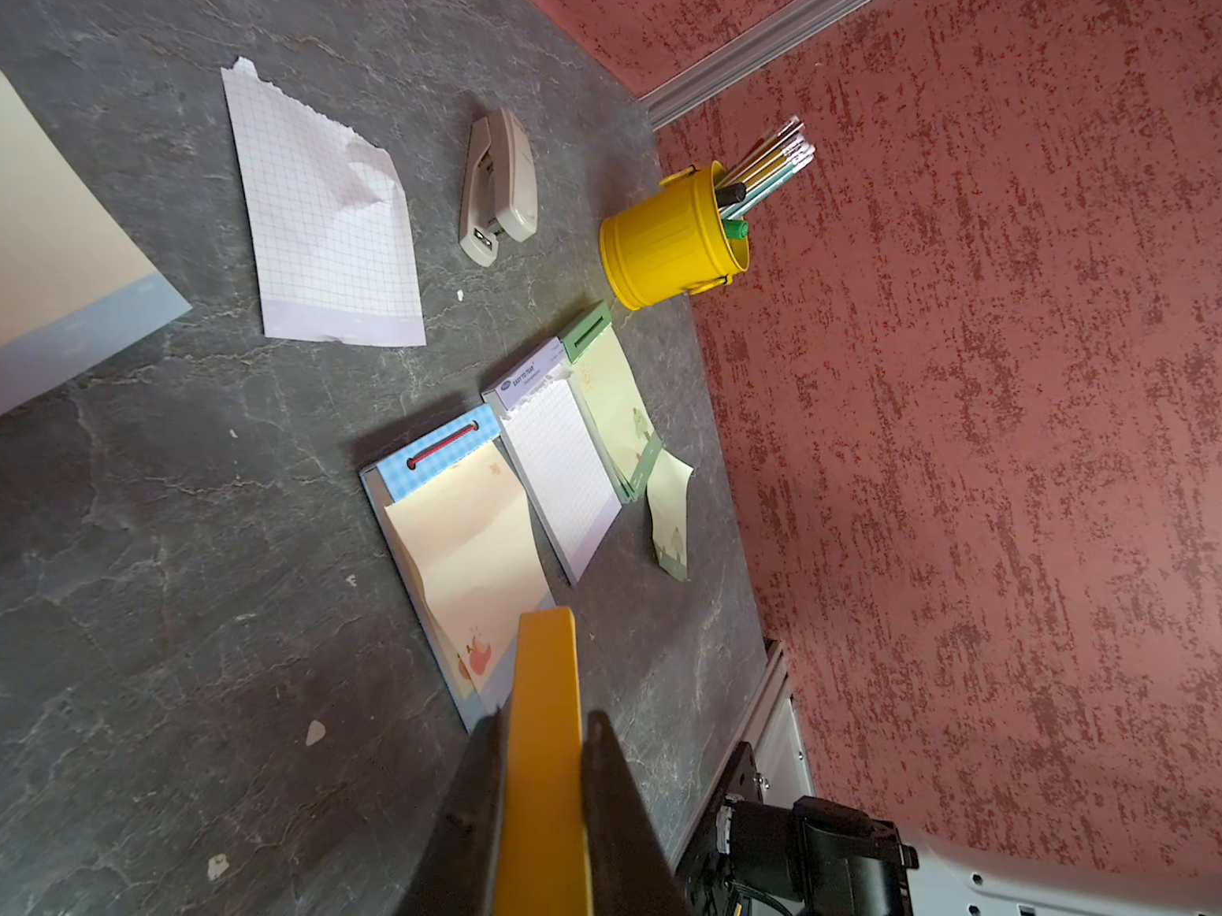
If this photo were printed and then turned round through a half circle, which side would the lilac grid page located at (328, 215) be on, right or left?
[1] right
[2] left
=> 1
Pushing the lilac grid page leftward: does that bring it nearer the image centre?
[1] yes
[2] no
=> 2
